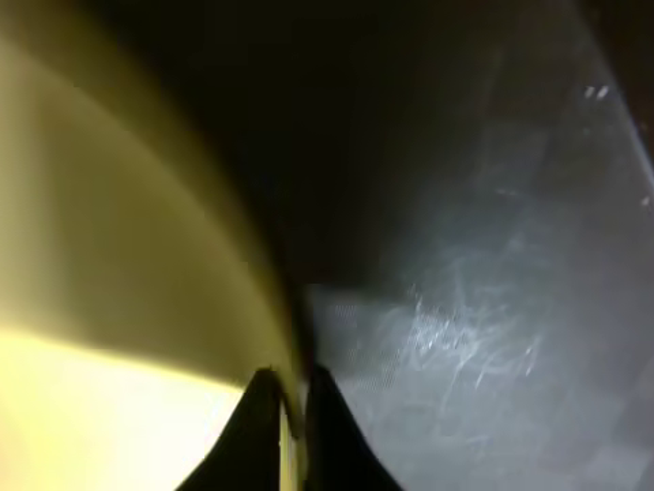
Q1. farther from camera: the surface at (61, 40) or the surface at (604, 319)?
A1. The surface at (604, 319).

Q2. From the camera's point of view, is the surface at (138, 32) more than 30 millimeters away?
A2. Yes.

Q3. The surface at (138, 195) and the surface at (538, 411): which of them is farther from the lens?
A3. The surface at (538, 411).

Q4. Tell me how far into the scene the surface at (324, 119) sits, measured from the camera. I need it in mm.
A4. 80 millimeters.

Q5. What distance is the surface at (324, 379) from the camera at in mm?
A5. 87 millimeters.

